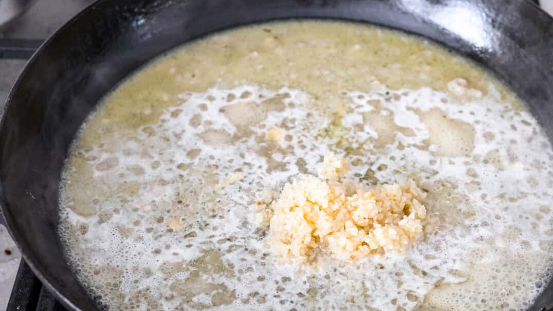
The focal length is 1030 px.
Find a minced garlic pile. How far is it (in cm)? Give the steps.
Pixel: (343, 217)
Opposite edges: (264, 220), (425, 213)
Apparent span = √((425 - 264)² + (220 - 213)²) = 161 px
True span ≈ 7.3 cm
Distance from the camera = focal length × true span / apparent span = 1030 × 7.3 / 161 = 46.7 cm
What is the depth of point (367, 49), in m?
0.578
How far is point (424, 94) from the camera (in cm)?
55.3
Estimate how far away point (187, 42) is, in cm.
57.9
